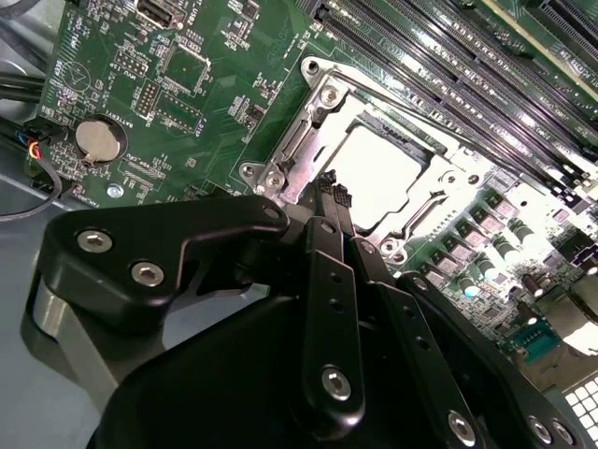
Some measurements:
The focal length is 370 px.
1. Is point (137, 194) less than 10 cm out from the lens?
no
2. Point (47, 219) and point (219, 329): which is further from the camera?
point (47, 219)
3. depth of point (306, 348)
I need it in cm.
6.7 cm
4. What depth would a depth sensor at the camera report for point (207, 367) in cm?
6.4 cm
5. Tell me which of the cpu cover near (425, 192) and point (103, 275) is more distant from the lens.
the cpu cover near (425, 192)
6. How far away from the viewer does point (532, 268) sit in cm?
20.7 cm
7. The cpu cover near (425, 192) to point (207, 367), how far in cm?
14.2 cm
